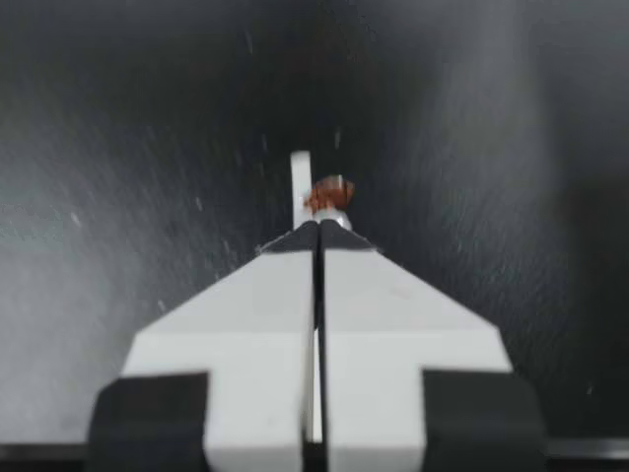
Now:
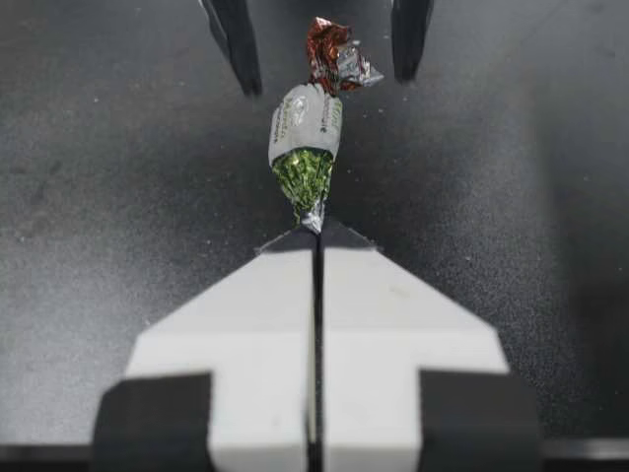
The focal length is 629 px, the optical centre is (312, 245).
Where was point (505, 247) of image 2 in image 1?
[491, 147]
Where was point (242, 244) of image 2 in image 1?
[187, 138]
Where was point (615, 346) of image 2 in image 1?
[612, 258]
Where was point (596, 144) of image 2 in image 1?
[598, 35]
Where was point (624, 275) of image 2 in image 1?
[625, 180]
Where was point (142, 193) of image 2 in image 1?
[71, 78]
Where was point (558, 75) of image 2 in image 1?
out of view
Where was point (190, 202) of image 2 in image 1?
[128, 89]
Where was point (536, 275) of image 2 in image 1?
[526, 178]
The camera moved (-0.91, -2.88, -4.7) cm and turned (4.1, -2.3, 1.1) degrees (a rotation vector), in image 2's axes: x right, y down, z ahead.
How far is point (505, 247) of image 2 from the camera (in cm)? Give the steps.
In image 1: (491, 147)
Lens distortion: small
Corrected for the turn = (491, 147) rotated by (-4.1, 2.3, -1.1) degrees = (515, 188)
Shift in y = 188 - 247 = -59 px
Pixels from centre = 188 - 245 = -57 px
Depth = (focal length · move down - pixels from centre · move ahead) / shift = (629 · (-2.88) - (-57) · (-4.7)) / (-59) = (-1811.52 - 267.9) / (-59) = -2079.42 / (-59) = 35.2 cm
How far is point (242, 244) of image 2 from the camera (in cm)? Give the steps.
In image 1: (187, 138)
Lens distortion: small
Corrected for the turn = (187, 138) rotated by (-4.1, 2.3, -1.1) degrees = (213, 187)
Shift in y = 187 - 244 = -57 px
Pixels from centre = 187 - 245 = -58 px
Depth = (focal length · move down - pixels from centre · move ahead) / shift = (629 · (-2.88) - (-58) · (-4.7)) / (-57) = (-1811.52 - 272.6) / (-57) = -2084.12 / (-57) = 36.6 cm
